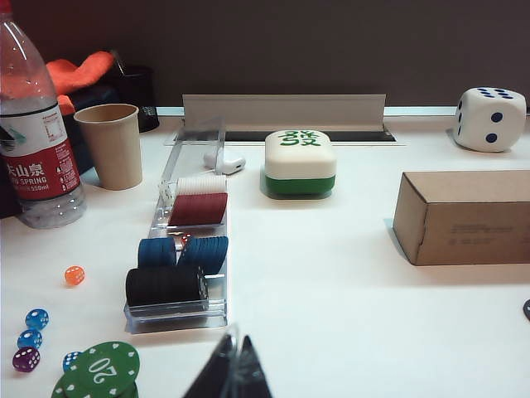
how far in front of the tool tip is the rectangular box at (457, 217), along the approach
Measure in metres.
Roughly 0.217 m.
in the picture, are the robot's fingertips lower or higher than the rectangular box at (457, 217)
In the picture, the robot's fingertips appear lower than the rectangular box at (457, 217).
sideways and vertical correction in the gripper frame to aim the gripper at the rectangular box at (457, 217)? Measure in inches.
The in-plane displacement from the gripper axis to the rectangular box at (457, 217) amounts to 6.6 in to the right and 3.7 in down.
